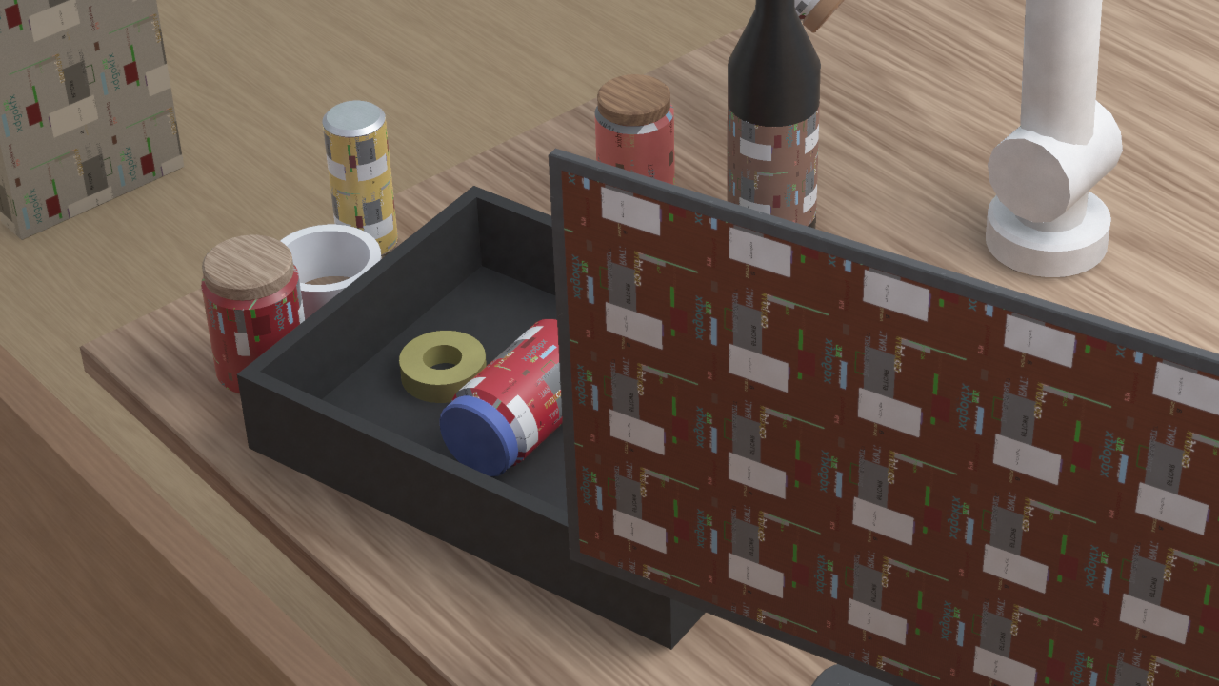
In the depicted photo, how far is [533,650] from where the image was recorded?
1.716 metres

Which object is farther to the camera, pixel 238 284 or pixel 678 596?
pixel 238 284

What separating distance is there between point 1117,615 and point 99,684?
0.584m

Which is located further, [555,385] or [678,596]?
[555,385]

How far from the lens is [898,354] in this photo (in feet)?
4.527

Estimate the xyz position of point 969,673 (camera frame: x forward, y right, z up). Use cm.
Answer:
(149.9, 22.4, -20.5)

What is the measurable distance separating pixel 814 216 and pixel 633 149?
0.169 m

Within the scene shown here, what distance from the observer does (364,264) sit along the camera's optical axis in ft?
6.712

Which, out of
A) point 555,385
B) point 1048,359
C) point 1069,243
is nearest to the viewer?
point 1048,359

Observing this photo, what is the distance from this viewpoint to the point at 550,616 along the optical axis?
1742mm

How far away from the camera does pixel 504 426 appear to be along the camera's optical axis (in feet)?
5.955

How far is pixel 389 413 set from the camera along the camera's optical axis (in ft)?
6.300

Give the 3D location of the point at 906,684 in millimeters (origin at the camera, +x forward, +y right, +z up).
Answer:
(1537, 189, -218)

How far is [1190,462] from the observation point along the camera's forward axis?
131.3 centimetres

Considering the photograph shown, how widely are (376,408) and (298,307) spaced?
0.102 m

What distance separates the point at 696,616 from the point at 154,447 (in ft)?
4.577

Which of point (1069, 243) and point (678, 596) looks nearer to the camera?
point (678, 596)

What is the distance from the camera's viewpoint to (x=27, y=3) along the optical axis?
3.144m

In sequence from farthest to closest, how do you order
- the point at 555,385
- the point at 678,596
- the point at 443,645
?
the point at 555,385 → the point at 443,645 → the point at 678,596

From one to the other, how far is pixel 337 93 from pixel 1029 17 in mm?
1826

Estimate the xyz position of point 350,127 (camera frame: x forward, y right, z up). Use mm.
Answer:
(2008, -215, 180)

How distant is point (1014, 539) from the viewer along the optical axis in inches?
55.69

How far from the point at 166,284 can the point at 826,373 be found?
1.960 m
